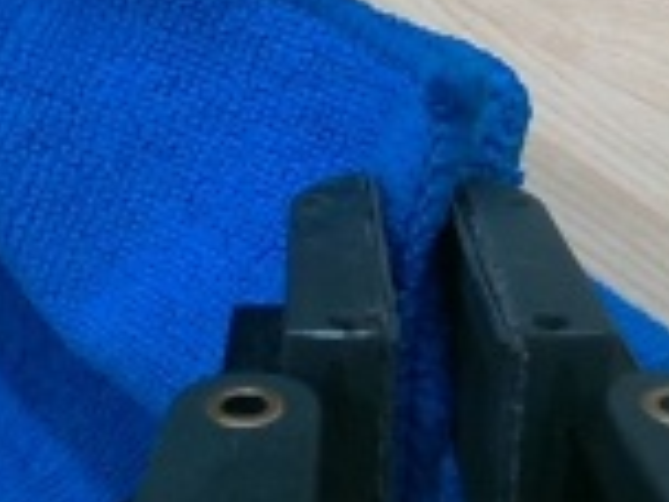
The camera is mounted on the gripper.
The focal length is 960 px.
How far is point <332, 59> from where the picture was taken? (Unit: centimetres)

Maybe 11.1 cm.

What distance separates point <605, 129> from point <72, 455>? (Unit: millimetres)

I'd say 132 mm.

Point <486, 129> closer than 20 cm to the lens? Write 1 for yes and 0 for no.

1

